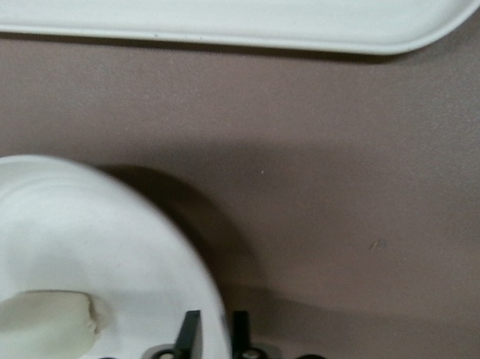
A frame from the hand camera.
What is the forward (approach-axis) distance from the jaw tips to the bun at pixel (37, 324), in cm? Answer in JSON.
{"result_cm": 1.4}
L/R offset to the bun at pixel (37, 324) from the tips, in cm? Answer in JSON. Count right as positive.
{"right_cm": -9.6}
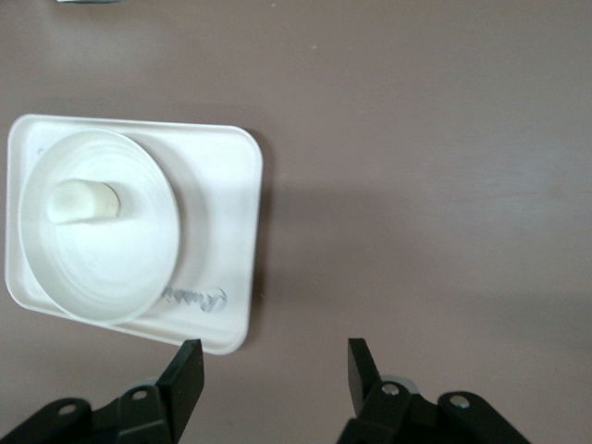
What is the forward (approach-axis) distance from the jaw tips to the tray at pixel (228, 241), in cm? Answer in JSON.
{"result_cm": 19.0}
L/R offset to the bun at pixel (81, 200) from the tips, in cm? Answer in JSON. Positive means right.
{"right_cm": -19.4}
